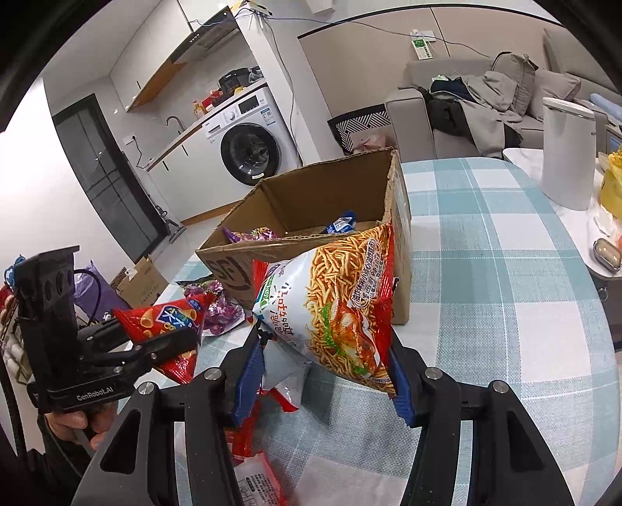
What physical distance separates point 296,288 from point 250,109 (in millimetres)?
1654

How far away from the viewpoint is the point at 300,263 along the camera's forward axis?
0.096 meters

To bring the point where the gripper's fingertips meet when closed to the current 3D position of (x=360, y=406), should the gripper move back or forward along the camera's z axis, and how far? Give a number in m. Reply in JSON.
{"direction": "forward", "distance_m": 0.030}

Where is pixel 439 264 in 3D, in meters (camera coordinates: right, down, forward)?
(0.124, -0.006, 0.232)

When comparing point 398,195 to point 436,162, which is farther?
point 436,162

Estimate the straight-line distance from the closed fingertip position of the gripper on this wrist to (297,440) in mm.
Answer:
102

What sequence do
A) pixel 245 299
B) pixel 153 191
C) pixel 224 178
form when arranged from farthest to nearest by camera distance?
pixel 153 191
pixel 224 178
pixel 245 299

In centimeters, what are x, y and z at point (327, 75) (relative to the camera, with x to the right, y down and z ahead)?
(4.0, -158.4, 147.0)

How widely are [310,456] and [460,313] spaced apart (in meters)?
0.171

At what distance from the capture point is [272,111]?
1.261m

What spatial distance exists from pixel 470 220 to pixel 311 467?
314 millimetres

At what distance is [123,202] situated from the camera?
6.212ft

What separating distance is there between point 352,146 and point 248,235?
192.5 centimetres

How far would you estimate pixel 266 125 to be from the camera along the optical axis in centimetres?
134.1

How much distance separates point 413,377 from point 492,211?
291 mm

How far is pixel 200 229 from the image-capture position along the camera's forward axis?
2.277 metres

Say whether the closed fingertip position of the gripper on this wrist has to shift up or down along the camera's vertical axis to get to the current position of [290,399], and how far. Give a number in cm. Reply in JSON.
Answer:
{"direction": "down", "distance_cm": 5.3}

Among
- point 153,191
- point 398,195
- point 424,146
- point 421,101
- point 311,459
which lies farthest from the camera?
point 153,191

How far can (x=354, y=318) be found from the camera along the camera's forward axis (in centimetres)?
8.4

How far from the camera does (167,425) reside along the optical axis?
0.058m

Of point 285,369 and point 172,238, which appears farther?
point 172,238

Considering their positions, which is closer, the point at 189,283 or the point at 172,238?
the point at 189,283

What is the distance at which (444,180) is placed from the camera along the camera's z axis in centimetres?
35.1

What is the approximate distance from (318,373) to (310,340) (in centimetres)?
12.3

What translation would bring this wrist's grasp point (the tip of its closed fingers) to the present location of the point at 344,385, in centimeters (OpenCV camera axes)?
(1.6, 5.7, 4.8)

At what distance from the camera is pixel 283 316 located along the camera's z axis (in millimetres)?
90

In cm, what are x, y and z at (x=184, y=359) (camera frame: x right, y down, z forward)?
(-11.6, 7.5, 16.5)
